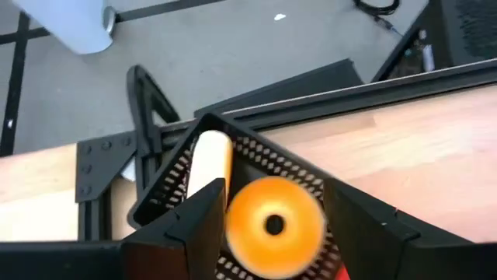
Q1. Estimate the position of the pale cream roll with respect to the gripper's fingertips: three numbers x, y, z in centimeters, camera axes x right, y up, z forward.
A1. (-3.7, 0.8, 6.1)

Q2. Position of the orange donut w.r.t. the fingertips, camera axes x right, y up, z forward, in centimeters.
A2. (0.6, -4.6, 8.9)

